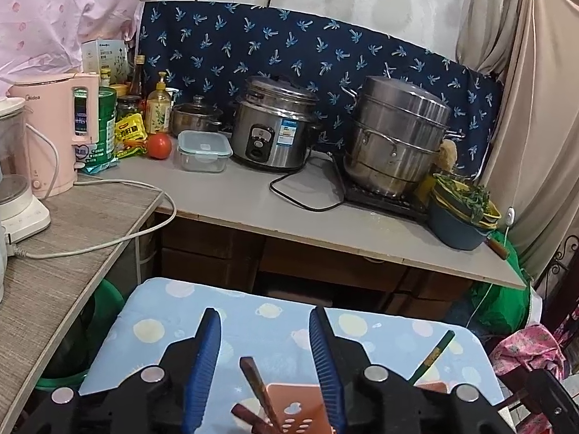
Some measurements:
<question>Point to any worktop.</question>
<answer>[289, 209]</answer>
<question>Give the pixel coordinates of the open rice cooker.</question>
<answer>not in frame</answer>
<question>Point to a rice cooker, then give the depth in centimeters.</question>
<answer>[274, 131], 84.6 cm</answer>
<question>Find a blue spotted tablecloth. Give the pixel, then the depth in centimeters.</question>
<answer>[162, 331], 43.0 cm</answer>
